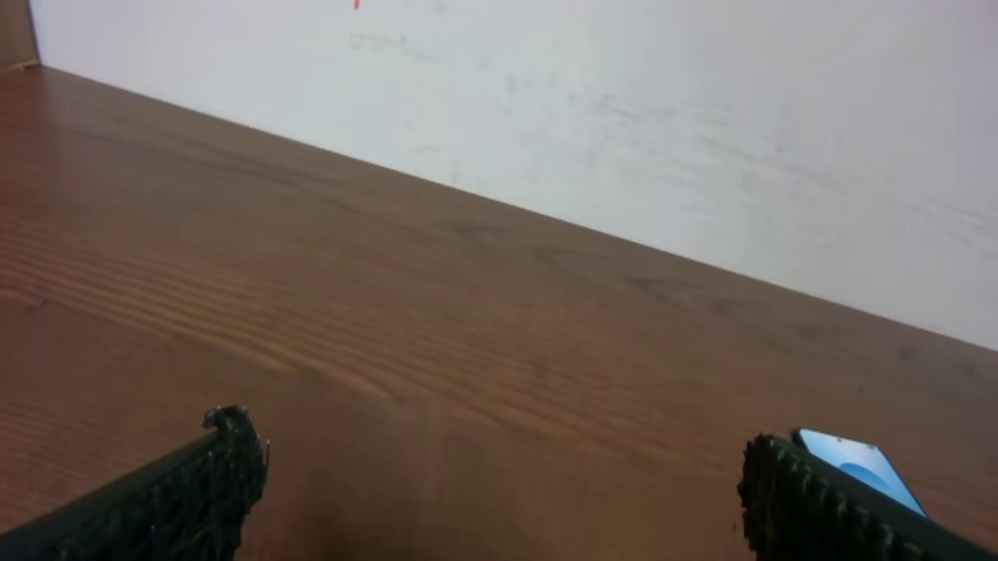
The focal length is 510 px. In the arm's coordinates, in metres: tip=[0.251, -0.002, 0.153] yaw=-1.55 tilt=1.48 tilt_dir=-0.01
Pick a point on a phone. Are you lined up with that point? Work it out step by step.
Phone: pixel (853, 457)
Spot straight below the gripper: below the image
Offset right in the image: about 0.323 m
Offset up in the image: about 0.190 m
Image right, in the arm's axes = (cos(yaw), sin(yaw)) = (cos(-1.55), sin(-1.55)) = (0.021, -1.000)
Image up, in the arm's axes = (-sin(yaw), cos(yaw)) = (1.000, 0.021)
Move = offset right * image right + offset up * image up = 0.323 * (0.021, -1.000) + 0.190 * (1.000, 0.021) = (0.197, -0.319) m
Target = tip + move = (0.251, -0.002) + (0.197, -0.319) = (0.448, -0.321) m
Length of the move = sqrt(0.197^2 + (-0.319)^2) = 0.375 m
Lined up (within 0.02 m)? 0.375 >= 0.02, so no
